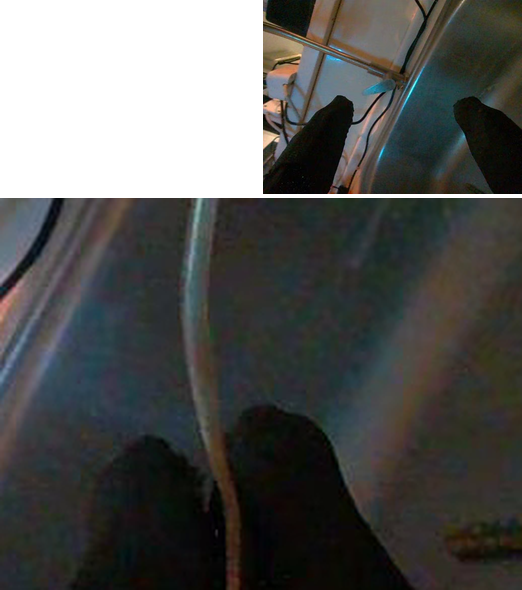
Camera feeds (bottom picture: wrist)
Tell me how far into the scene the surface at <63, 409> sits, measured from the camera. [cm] 34.3 centimetres
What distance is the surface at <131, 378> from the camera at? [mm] 357 millimetres
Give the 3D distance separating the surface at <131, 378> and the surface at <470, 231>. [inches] 7.1 inches
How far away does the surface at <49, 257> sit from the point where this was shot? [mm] 384 millimetres
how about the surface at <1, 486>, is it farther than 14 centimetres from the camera yes
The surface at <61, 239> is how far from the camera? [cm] 38.3 centimetres
